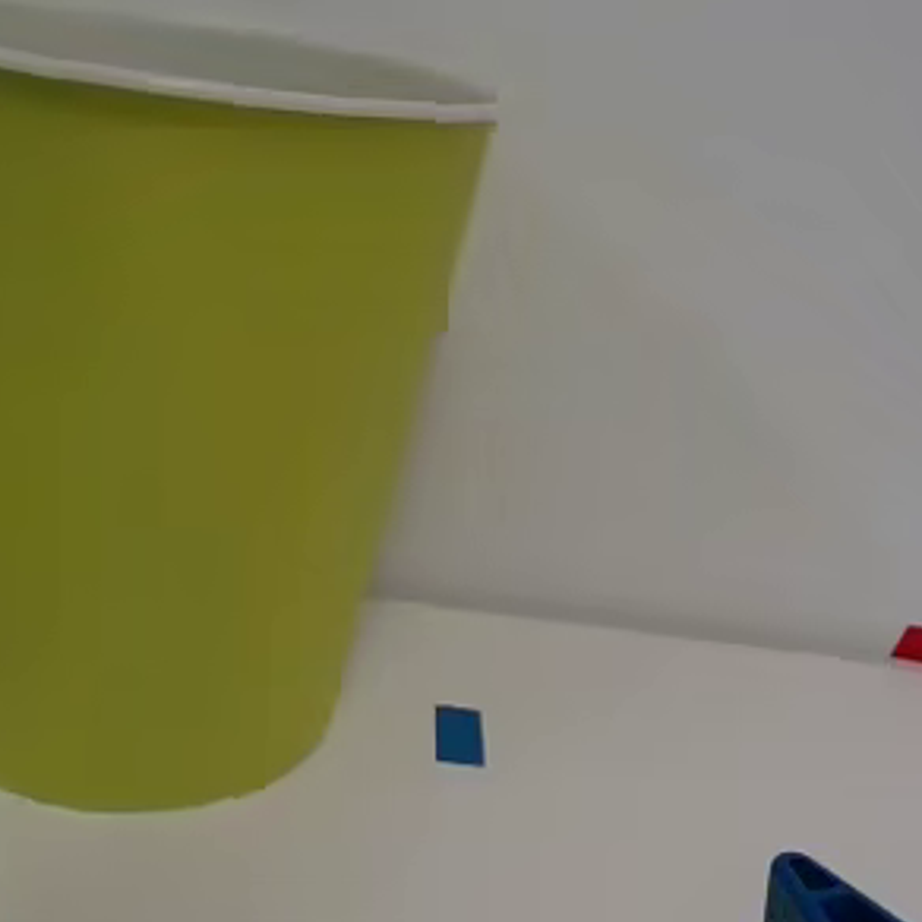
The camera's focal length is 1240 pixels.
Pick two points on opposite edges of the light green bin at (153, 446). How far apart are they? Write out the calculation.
True size ≈ 29.0 cm
Opposite edges: (57, 803), (160, 20)
Size in the image = √((160 - 57)² + (803 - 20)²) = 790 px
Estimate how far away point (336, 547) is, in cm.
39.6
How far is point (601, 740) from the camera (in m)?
0.491
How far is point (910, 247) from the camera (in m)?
0.509
